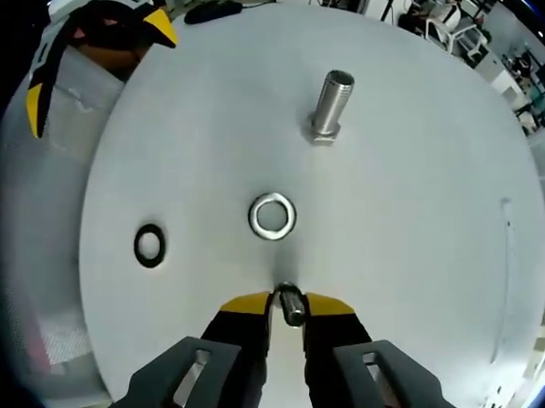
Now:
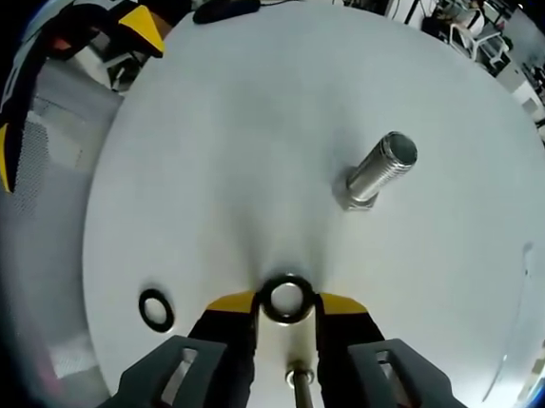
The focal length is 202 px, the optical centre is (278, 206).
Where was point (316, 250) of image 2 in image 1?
[291, 174]
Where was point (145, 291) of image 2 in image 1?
[142, 228]
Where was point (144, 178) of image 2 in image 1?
[147, 137]
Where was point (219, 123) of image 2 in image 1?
[211, 92]
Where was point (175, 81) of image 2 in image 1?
[172, 67]
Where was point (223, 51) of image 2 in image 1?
[212, 44]
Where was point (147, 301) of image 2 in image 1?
[143, 237]
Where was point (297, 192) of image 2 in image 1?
[273, 133]
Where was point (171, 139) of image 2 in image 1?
[171, 107]
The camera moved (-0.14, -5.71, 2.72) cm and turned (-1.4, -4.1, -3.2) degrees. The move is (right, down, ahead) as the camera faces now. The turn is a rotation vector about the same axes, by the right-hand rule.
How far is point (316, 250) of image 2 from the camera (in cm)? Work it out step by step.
Match in image 1: (291, 174)
Lens distortion: small
Without the rotation = (291, 174) rotated by (1.4, 4.1, 3.2) degrees = (308, 170)
Shift in y = 170 - 250 = -80 px
Pixels from centre = 170 - 206 = -36 px
Depth = (focal length * move down - pixels from centre * move ahead) / shift = (202 * (-5.71) - (-36) * 2.72) / (-80) = (-1153.42 - (-97.92)) / (-80) = -1055.5 / (-80) = 13.2 cm
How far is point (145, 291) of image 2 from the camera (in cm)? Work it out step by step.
Match in image 1: (142, 228)
Lens distortion: too large to triangulate
Depth by eye ~ 12.1 cm
